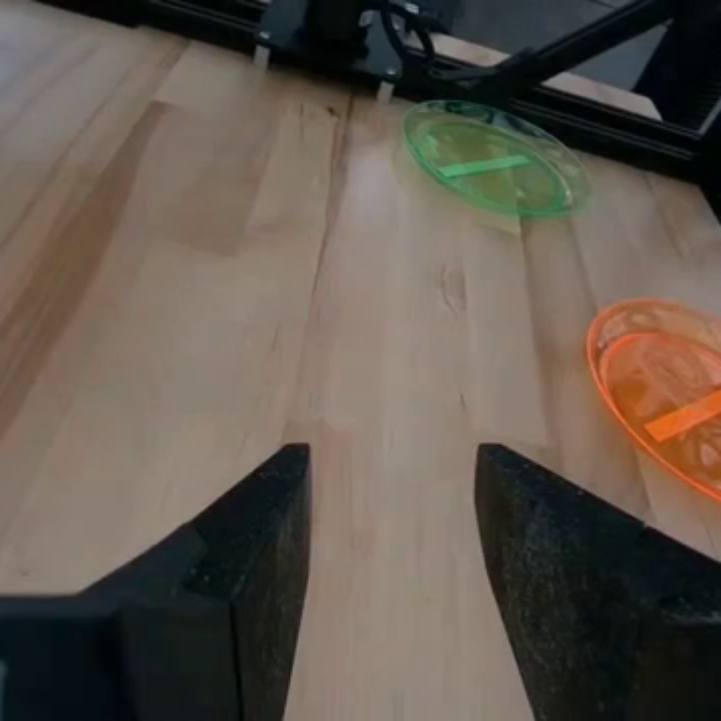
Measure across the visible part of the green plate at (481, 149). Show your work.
Physical size ≈ 16.0 cm
Opposite edges: (408, 116), (583, 204)
Size in pixels = √((583 - 408)² + (204 - 116)²) = 196 px
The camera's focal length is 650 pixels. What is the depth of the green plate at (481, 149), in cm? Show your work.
Depth = focal length × physical size / size in pixels = 650 × 16.0 / 196 = 53.1 cm
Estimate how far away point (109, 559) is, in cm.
23.9
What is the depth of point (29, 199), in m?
0.358
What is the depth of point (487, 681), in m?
0.244
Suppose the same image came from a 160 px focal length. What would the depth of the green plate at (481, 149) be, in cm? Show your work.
Depth = focal length × physical size / size in pixels = 160 × 16.0 / 196 = 13.1 cm
